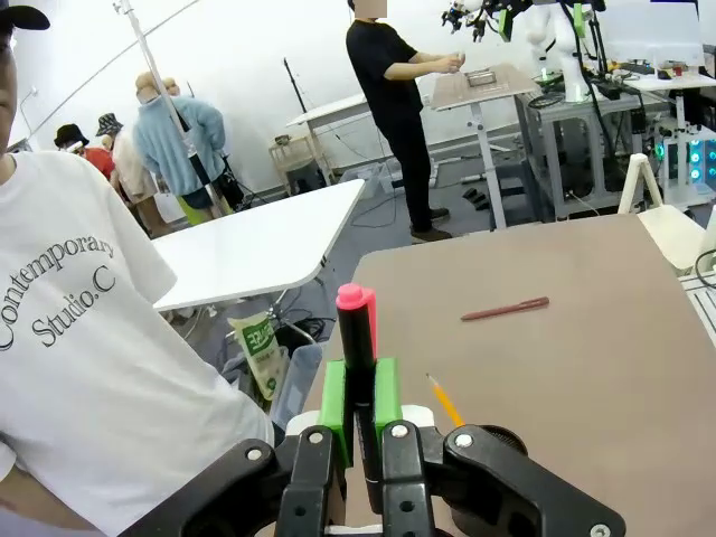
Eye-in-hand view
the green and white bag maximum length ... 36 cm
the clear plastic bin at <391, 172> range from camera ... 378 cm
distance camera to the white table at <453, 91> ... 225 cm
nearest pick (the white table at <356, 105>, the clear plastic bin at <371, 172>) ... the white table
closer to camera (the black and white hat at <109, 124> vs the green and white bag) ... the green and white bag
